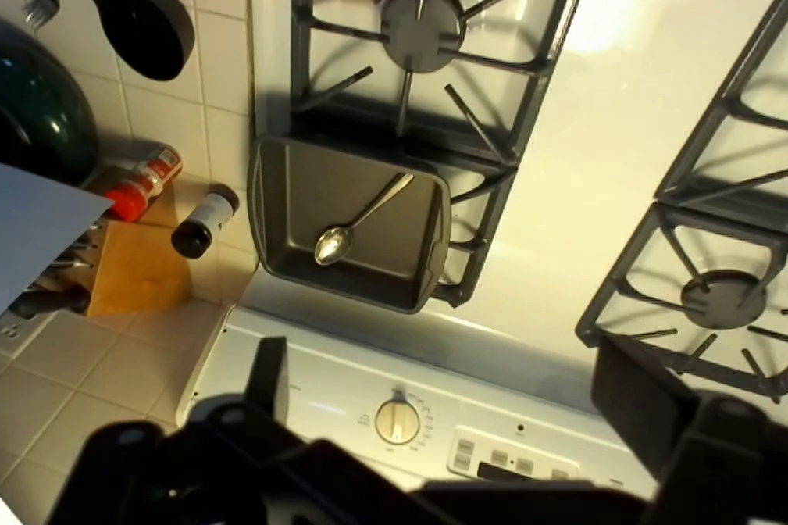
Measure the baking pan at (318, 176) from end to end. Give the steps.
Physical size ≈ 24.9 cm
Opposite edges: (249, 196), (447, 244)
Size in pixels = √((447 − 249)² + (244 − 196)²) = 204 px
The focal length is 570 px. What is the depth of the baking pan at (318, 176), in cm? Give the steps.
Depth = focal length × physical size / size in pixels = 570 × 24.9 / 204 = 69.6 cm
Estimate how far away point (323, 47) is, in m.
0.61
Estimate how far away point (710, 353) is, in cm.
73.0
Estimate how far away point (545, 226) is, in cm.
68.2
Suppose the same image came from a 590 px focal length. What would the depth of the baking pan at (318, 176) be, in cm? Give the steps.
Depth = focal length × physical size / size in pixels = 590 × 24.9 / 204 = 72.0 cm
